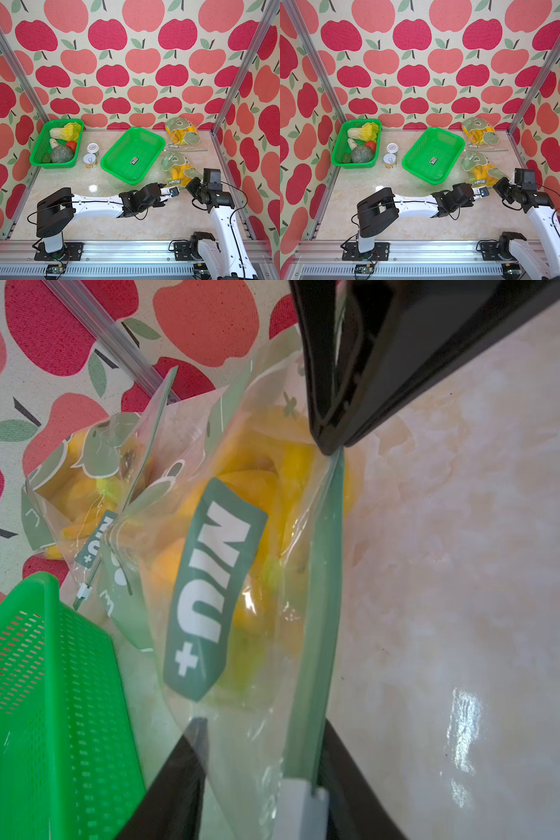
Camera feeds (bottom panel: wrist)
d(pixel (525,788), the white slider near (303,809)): 6.3 inches.
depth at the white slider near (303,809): 2.4 inches.
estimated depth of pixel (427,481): 9.8 inches.
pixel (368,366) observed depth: 2.7 inches.
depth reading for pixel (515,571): 7.8 inches.
